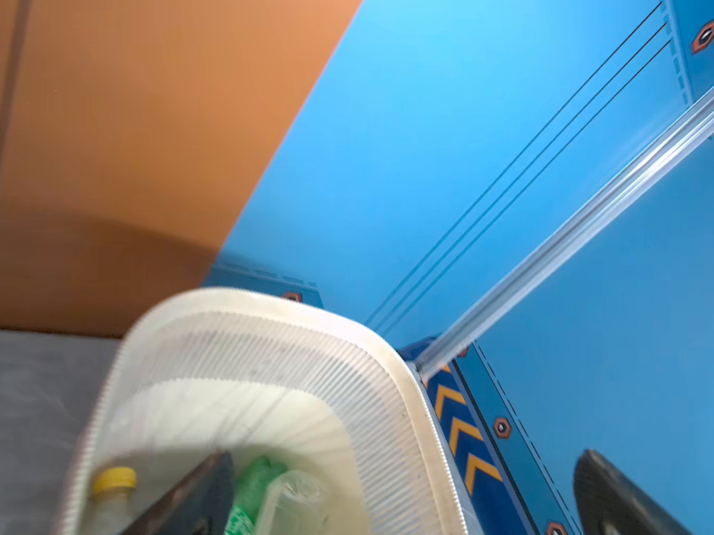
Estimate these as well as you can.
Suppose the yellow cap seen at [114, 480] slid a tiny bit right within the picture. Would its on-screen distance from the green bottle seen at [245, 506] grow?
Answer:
No.
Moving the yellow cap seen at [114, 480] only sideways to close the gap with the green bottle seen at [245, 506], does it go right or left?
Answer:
Right.
